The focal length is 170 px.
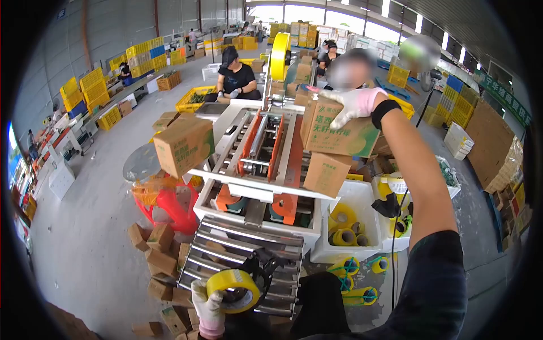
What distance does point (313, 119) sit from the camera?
0.35 metres

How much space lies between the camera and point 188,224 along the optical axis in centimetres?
101.6

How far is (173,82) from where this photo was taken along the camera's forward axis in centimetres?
345.3

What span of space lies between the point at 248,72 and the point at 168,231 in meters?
1.98

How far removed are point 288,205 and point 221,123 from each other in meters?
0.48

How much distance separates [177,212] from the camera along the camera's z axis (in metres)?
0.94

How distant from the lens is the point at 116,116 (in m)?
2.51

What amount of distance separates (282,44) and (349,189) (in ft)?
3.46

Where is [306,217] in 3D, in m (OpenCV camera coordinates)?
(0.193, 0.311, 0.977)

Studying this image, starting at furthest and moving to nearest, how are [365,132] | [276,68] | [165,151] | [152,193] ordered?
1. [152,193]
2. [276,68]
3. [165,151]
4. [365,132]

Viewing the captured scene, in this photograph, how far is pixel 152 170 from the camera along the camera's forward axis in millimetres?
733

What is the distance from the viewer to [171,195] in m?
0.89

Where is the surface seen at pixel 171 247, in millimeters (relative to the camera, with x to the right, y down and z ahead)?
(-680, 544, 905)

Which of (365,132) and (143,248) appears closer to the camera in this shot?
(365,132)

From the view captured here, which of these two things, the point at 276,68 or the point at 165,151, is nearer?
the point at 165,151

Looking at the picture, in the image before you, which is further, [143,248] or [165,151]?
[143,248]

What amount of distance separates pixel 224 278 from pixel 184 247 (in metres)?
0.76

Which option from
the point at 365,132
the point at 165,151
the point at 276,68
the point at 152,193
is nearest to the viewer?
the point at 365,132

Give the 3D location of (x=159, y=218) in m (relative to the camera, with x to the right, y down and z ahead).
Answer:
(-0.923, 0.435, 1.130)

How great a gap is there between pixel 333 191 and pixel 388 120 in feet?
0.84

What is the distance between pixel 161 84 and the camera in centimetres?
338.3

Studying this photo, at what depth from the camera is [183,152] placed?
456 mm

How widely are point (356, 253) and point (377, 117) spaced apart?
2.750 ft
